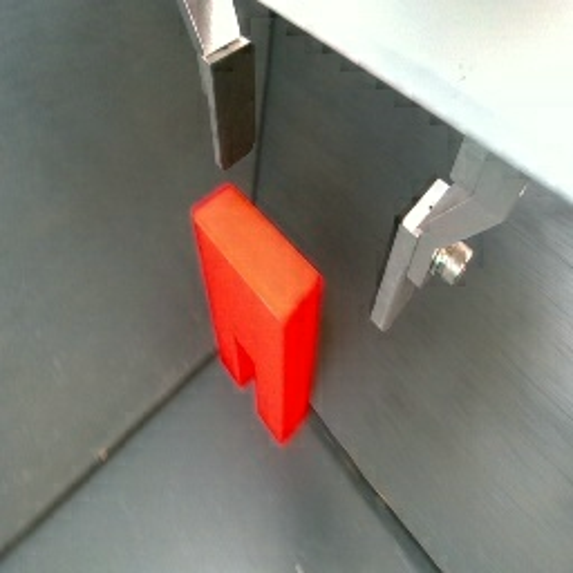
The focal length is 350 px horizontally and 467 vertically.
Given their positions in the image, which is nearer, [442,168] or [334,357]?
[442,168]

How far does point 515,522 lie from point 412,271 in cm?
11.2

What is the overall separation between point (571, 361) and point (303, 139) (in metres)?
0.166

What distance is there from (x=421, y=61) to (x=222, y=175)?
0.582ft

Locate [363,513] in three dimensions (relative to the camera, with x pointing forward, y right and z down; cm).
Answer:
(19.3, 4.7, 9.3)

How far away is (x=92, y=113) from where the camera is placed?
0.194 m

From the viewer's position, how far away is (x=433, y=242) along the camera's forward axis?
106 millimetres

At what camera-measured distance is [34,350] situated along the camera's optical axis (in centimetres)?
18.3

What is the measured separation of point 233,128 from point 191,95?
83 millimetres

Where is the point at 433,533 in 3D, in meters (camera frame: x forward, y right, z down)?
(0.174, 0.077, 0.092)

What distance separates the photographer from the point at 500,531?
15.9 cm

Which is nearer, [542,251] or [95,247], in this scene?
[542,251]

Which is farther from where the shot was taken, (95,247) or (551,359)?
(95,247)

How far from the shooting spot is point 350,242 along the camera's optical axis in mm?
206

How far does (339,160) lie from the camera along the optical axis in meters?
0.213

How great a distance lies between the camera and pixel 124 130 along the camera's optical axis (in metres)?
0.202

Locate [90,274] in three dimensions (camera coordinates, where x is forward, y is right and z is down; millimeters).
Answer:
(195, -106, -6)

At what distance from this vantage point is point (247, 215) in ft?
0.523

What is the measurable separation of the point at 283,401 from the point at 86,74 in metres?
0.171

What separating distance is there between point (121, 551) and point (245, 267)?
0.138 m

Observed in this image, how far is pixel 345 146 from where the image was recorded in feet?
0.693

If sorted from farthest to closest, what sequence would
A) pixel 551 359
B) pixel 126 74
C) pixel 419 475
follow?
pixel 126 74
pixel 419 475
pixel 551 359

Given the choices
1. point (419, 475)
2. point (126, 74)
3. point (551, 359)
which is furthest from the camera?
point (126, 74)
